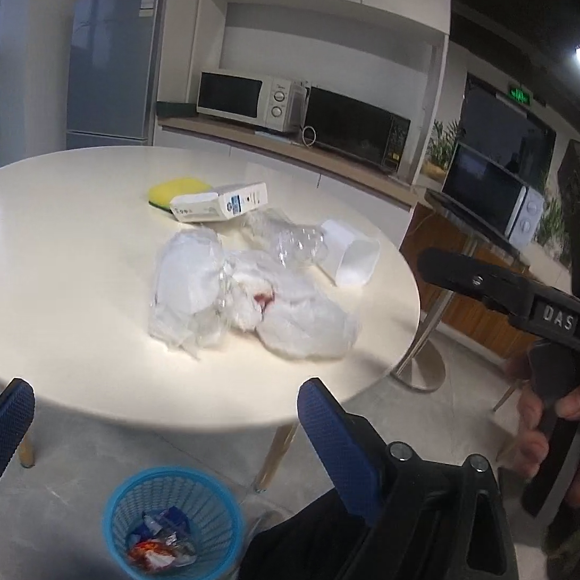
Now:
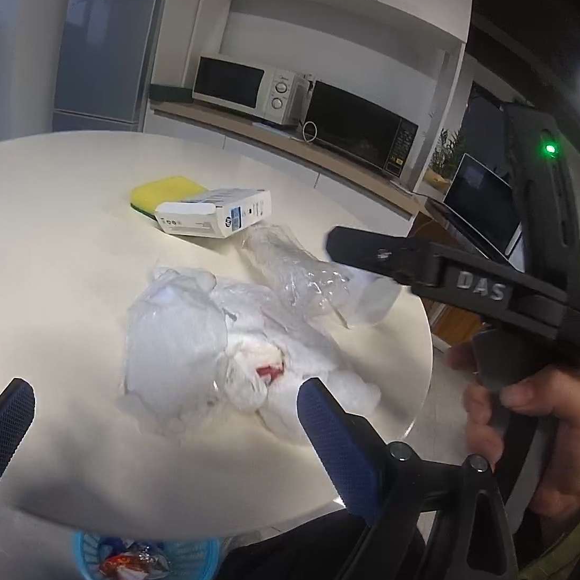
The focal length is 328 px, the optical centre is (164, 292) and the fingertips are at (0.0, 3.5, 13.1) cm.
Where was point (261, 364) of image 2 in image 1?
[256, 292]
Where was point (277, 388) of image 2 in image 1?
[270, 310]
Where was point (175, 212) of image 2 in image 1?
[186, 202]
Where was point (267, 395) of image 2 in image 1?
[262, 316]
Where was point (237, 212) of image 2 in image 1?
[236, 199]
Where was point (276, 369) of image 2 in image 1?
[268, 296]
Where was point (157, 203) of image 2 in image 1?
[171, 198]
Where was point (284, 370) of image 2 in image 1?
[274, 298]
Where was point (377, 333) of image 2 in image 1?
[366, 295]
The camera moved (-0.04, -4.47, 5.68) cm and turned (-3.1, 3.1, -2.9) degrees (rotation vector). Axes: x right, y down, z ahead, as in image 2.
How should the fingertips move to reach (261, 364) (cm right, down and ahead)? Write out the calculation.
In image 1: (256, 292)
Lens distortion: small
With the camera's turn undone = (256, 292) rotated by (3.1, -3.1, 2.9) degrees = (238, 279)
Parallax in y = 279 - 364 = -85 px
Pixels from centre = 279 - 292 = -13 px
Depth = (focal length * move down - pixels from centre * move ahead) / parallax = (328 * (-4.47) - (-13) * 5.68) / (-85) = (-1466.16 - (-73.84)) / (-85) = -1392.32 / (-85) = 16.4 cm
Right of the camera ~ 5.1 cm
Down from the camera ~ 3.8 cm
From the fingertips = (right, down, depth) - fingertips = (5.1, 3.8, 16.4) - (0.0, 3.5, 13.1) = (5.1, 0.3, 3.3) cm
Between the fingers? no
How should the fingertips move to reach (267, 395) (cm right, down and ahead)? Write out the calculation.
In image 1: (262, 316)
Lens distortion: small
With the camera's turn undone = (262, 316) rotated by (3.1, -3.1, 2.9) degrees = (242, 302)
Parallax in y = 302 - 395 = -93 px
Pixels from centre = 302 - 292 = 10 px
Depth = (focal length * move down - pixels from centre * move ahead) / parallax = (328 * (-4.47) - 10 * 5.68) / (-93) = (-1466.16 - 56.8) / (-93) = -1522.96 / (-93) = 16.4 cm
Right of the camera ~ 5.5 cm
Down from the camera ~ 5.6 cm
From the fingertips = (right, down, depth) - fingertips = (5.5, 5.6, 16.4) - (0.0, 3.5, 13.1) = (5.5, 2.1, 3.3) cm
Between the fingers? no
